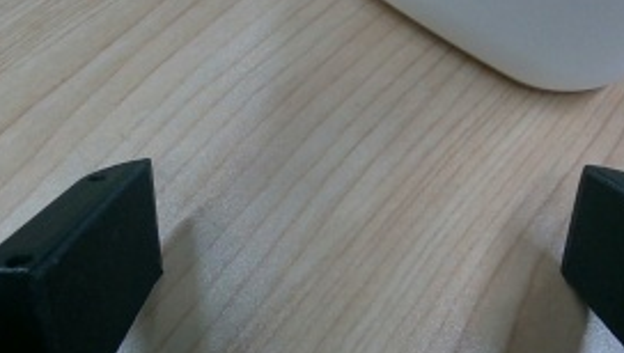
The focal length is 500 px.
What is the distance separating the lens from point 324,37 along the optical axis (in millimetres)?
126

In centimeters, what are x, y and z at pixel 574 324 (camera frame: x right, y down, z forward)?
(5.1, 2.9, 9.5)

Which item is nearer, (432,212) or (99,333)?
(99,333)

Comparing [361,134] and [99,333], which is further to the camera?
[361,134]

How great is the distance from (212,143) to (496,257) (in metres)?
0.07

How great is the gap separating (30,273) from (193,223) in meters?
0.05

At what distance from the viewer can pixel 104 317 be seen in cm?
7.1

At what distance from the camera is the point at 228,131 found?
0.11 m

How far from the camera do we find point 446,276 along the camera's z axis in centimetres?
9.9

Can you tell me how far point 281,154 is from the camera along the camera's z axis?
0.11 meters

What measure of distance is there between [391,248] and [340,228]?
0.01 metres

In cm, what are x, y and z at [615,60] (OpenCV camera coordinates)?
(6.3, -2.4, 10.3)

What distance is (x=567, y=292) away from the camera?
98mm

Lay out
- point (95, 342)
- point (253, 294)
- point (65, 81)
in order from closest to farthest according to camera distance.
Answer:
point (95, 342) < point (253, 294) < point (65, 81)

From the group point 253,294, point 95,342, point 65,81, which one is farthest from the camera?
point 65,81

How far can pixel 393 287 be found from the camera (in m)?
0.10

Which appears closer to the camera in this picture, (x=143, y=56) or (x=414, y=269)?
(x=414, y=269)

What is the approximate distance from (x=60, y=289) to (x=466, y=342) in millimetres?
70

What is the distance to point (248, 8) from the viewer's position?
130 millimetres

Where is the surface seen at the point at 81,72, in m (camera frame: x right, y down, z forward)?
(-0.056, -0.025, 0.120)

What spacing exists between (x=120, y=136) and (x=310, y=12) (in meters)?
0.06

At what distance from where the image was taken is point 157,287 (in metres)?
0.10

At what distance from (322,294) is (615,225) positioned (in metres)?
0.05
